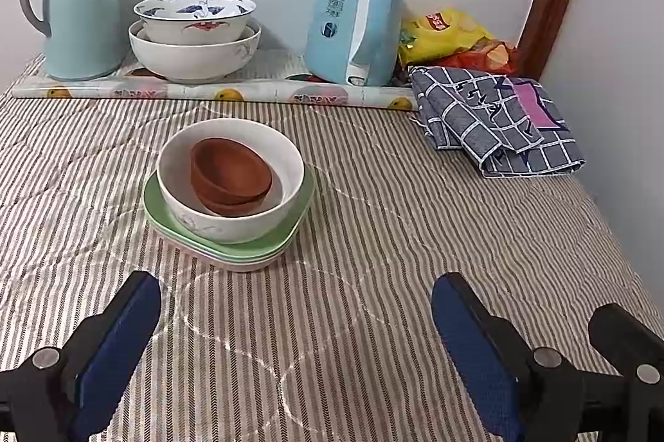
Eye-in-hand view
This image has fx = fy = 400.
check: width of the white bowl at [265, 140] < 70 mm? No.
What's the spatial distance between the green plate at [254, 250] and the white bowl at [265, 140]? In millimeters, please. Roughly 107 mm.
